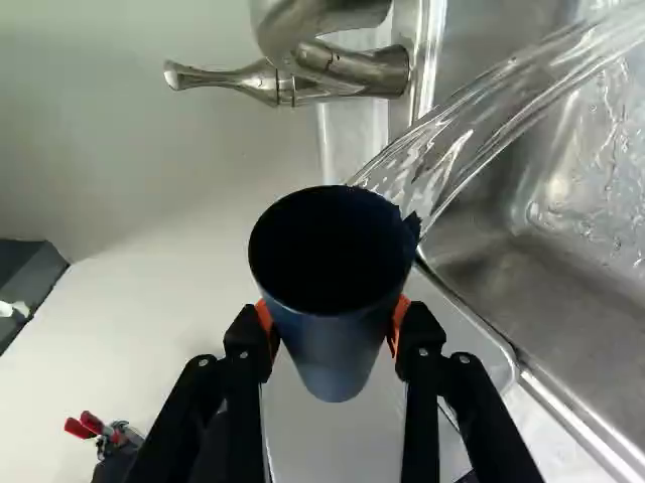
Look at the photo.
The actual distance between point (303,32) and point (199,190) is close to 0.330 metres.
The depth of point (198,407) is 0.106 metres.
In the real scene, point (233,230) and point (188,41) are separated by 0.269 metres, point to point.
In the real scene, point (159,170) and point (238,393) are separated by 0.371 metres, point to point.
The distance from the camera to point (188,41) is 0.293 metres.
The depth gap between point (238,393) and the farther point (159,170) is 0.246 metres.
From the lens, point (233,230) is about 0.441 metres away.
